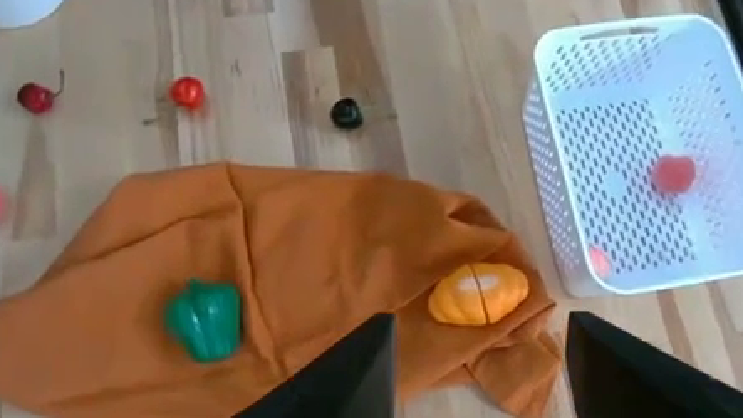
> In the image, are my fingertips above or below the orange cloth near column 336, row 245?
below
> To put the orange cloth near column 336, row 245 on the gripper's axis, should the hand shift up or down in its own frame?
down
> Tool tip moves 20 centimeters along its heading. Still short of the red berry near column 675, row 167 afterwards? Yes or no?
yes
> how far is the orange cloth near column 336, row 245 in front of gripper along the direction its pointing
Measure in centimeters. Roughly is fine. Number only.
29
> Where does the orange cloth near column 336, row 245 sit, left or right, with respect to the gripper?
left
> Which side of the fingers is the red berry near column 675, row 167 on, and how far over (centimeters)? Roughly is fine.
18 right
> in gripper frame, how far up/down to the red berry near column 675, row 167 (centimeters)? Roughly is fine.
4 down
